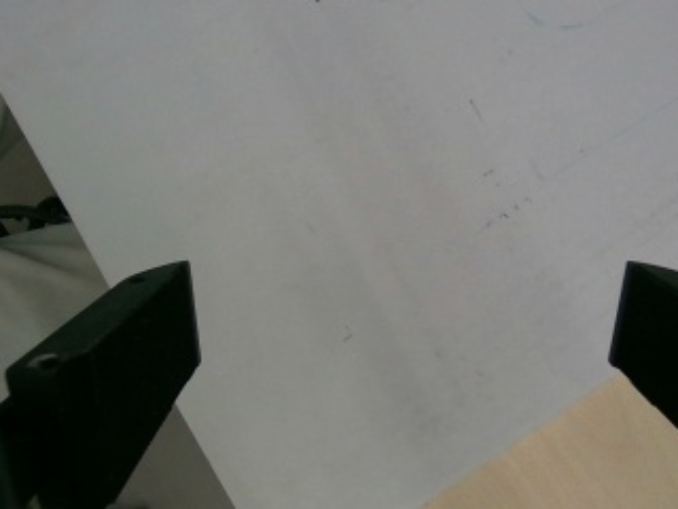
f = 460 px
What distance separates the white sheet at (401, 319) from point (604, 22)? 0.233 m
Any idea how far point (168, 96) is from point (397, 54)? 0.139 m
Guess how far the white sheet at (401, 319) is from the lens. 0.267 m
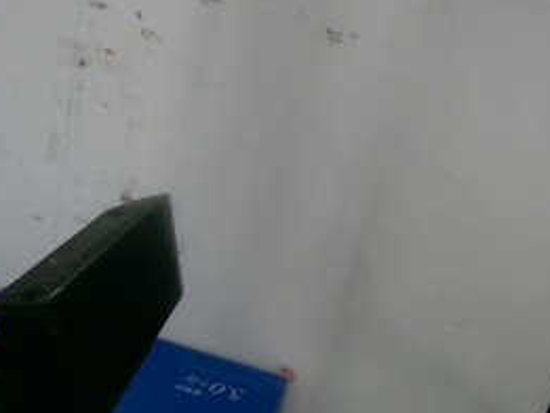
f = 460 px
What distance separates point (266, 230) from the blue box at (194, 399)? 0.092 m
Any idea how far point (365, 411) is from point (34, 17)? 0.284 m
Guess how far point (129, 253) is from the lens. 0.085 m
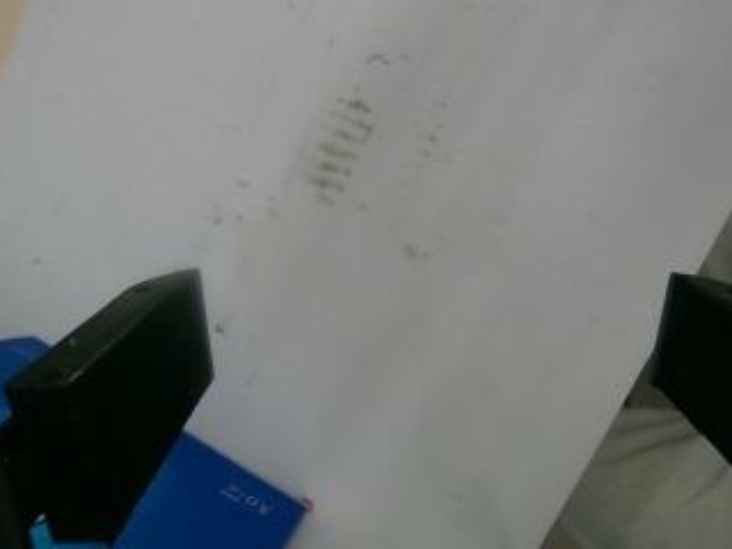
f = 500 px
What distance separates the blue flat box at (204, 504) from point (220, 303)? 0.129 m
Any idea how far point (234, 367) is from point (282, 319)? 0.049 m
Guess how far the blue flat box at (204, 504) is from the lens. 0.300 m
